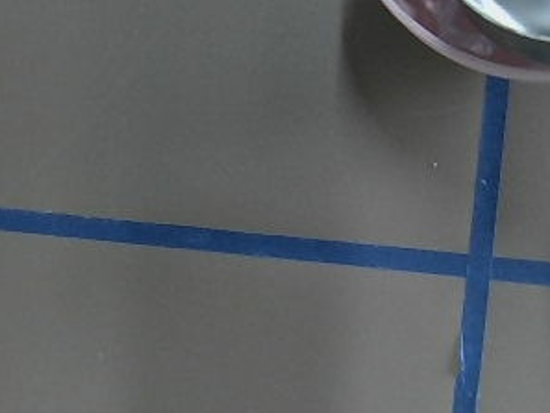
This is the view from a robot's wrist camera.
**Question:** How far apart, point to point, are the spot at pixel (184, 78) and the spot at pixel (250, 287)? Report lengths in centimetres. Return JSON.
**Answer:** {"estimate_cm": 9.4}

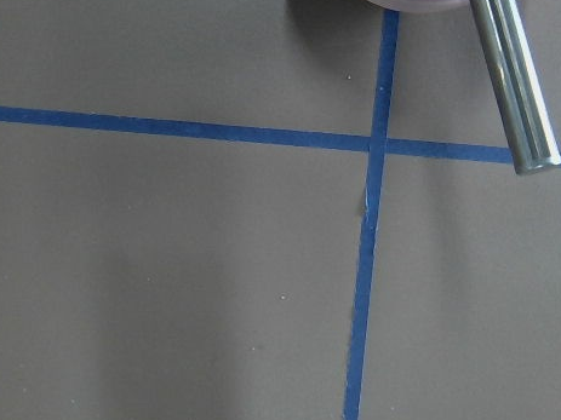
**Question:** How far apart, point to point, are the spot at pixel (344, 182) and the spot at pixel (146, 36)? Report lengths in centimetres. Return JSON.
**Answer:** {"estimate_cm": 16.4}

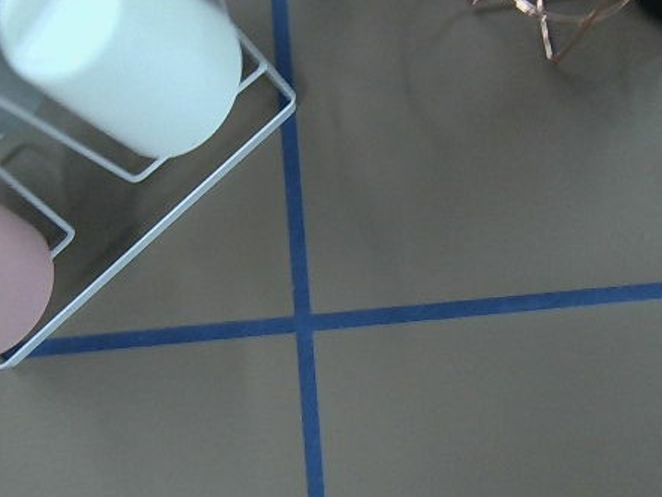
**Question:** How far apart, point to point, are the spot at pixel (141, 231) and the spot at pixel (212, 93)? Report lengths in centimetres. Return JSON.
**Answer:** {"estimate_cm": 13.2}

